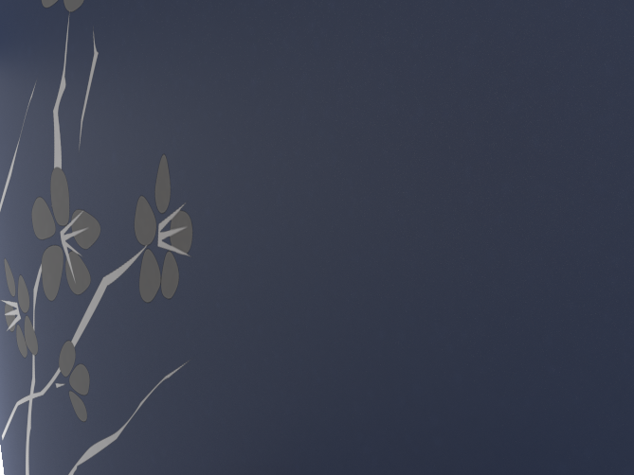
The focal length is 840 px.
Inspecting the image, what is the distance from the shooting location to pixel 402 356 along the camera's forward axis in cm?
248

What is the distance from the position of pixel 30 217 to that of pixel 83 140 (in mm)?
776

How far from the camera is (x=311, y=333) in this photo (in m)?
2.78

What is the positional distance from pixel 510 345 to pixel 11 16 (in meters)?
3.47

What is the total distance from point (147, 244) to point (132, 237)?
0.13 meters

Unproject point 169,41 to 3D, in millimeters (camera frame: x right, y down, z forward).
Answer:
(-586, -780, 3304)

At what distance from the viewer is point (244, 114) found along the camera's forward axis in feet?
9.74

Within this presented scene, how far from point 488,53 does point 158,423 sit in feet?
7.26

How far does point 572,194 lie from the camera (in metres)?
2.01

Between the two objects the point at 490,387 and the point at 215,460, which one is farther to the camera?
the point at 215,460

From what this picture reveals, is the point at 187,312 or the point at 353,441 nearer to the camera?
the point at 353,441

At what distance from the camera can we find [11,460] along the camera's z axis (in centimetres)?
494

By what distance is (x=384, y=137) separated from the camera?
2.46m

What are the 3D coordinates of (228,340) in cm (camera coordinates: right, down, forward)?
(-33, 38, 315)

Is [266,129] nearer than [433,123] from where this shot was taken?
No

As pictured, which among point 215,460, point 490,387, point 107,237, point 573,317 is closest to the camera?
point 573,317

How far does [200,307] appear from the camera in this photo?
10.8 ft

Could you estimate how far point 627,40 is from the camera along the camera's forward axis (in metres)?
1.88

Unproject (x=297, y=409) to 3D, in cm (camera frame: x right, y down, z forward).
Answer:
(-7, 58, 287)

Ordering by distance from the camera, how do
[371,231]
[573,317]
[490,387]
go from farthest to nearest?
1. [371,231]
2. [490,387]
3. [573,317]

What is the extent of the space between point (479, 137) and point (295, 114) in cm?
76

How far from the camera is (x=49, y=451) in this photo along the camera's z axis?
4502 millimetres

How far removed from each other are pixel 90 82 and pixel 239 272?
1375mm
